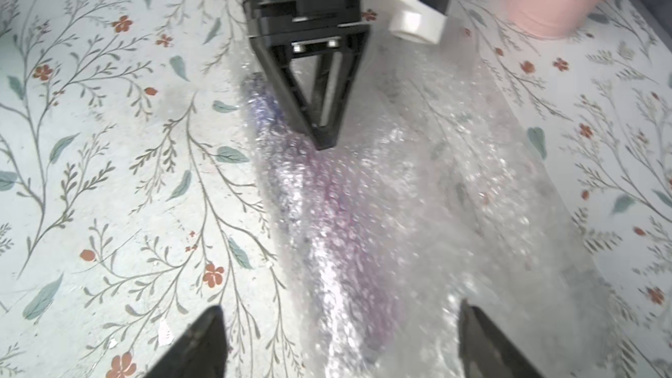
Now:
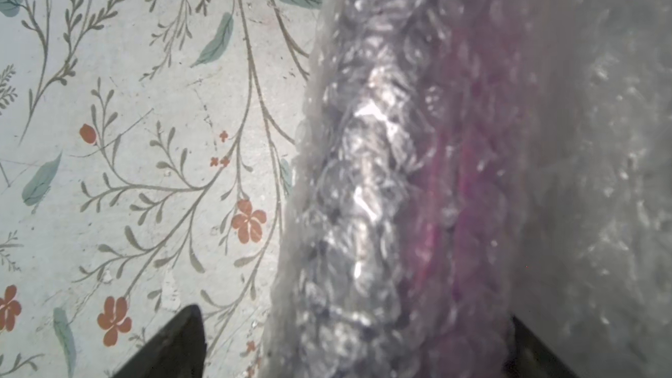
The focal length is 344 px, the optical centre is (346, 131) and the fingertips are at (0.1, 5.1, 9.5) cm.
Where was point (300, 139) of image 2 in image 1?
[239, 225]
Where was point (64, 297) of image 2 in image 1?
[73, 373]
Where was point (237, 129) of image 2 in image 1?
[200, 228]
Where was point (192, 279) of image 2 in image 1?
[180, 320]
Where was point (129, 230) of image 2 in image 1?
[128, 306]
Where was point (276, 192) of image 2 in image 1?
[228, 254]
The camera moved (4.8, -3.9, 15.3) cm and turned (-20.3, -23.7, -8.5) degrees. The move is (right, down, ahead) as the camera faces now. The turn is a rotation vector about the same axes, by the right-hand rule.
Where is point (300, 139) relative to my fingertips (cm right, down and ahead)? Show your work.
In image 1: (239, 225)
Lens distortion: small
With the camera's turn undone = (239, 225) rotated by (20.3, 23.7, 8.5) degrees = (384, 93)
Disparity in x = 384 − 300 = 84 px
Pixels from centre = 384 − 346 = 38 px
Depth = (focal length × move right − pixels from centre × move ahead) / disparity = (344 × 4.8 − 38 × 15.3) / 84 = (1651.2 − 581.4) / 84 = 1069.8 / 84 = 12.7 cm
Right of the camera = (x − centre x) × depth / focal length = (300 − 346) × 12.7 / 344 = -1.7 cm
Down from the camera = (y − centre y) × depth / focal length = (139 − 131) × 12.7 / 344 = 0.3 cm
Offset = (right, down, depth) − fingertips = (-1.7, 0.3, 12.7) − (0.1, 5.1, 9.5) = (-1.8, -4.8, 3.2) cm
Would the fingertips close on that exact spot? no
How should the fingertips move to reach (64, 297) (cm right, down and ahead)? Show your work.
In image 1: (73, 373)
Lens distortion: small
With the camera's turn undone = (73, 373) rotated by (20.3, 23.7, 8.5) degrees = (260, 175)
Disparity in x = 260 − 64 = 196 px
Pixels from centre = 260 − 346 = -86 px
Depth = (focal length × move right − pixels from centre × move ahead) / disparity = (344 × 4.8 − (-86) × 15.3) / 196 = (1651.2 − (-1315.8)) / 196 = 2967 / 196 = 15.1 cm
Right of the camera ≈ -12.4 cm
Down from the camera ≈ 6.9 cm
Offset = (right, down, depth) − fingertips = (-12.4, 6.9, 15.1) − (0.1, 5.1, 9.5) = (-12.5, 1.8, 5.6) cm
Would the fingertips close on that exact spot? no
